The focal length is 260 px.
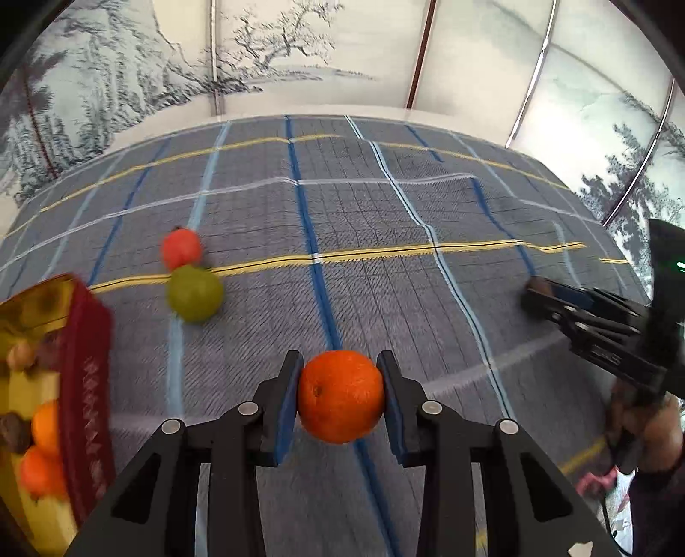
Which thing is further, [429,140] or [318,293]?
[429,140]

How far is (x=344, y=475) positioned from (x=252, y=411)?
0.080m

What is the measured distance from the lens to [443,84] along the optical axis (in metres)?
0.521

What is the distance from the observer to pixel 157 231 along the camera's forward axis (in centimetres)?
19.8

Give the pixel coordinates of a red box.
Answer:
(88, 386)

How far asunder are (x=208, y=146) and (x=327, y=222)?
9.45 inches

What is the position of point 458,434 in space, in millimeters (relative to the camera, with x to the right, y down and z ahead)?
(33, 40, 61)

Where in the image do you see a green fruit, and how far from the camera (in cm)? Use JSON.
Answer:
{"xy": [195, 292], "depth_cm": 13.7}

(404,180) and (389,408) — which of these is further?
(404,180)

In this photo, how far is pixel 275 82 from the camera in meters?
0.451

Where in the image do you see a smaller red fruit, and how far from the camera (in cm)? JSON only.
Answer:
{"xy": [181, 247], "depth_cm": 15.9}

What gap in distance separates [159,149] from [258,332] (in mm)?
367

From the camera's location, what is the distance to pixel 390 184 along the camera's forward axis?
267 millimetres

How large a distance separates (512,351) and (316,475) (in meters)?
0.162

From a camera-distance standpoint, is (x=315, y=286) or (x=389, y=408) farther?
(x=315, y=286)

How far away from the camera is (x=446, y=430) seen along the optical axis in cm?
6.3

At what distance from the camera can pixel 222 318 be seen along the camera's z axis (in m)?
0.159

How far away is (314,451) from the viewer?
4.77 inches

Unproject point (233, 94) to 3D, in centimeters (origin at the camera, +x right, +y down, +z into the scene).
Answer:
(-24.6, -45.0, 44.4)

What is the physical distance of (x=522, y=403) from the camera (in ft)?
0.469
